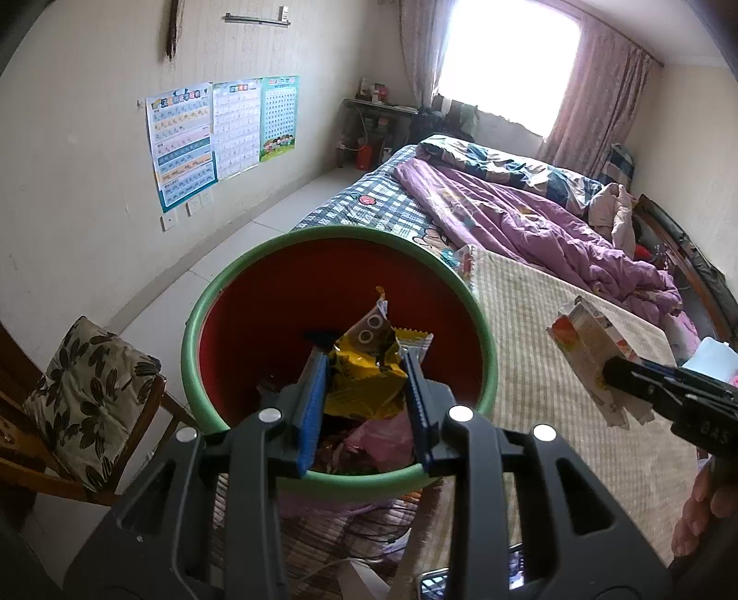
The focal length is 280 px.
Tell me the distance from the viewpoint to the spot at pixel (326, 170). (in meters) Close to 2.56 m.
Find the depth of the spot at pixel (265, 470). (in meters) 0.06 m.
Checking: how far is the spot at pixel (491, 123) from the spot at pixel (326, 170)? (in meters) Around 1.71 m, point to point.
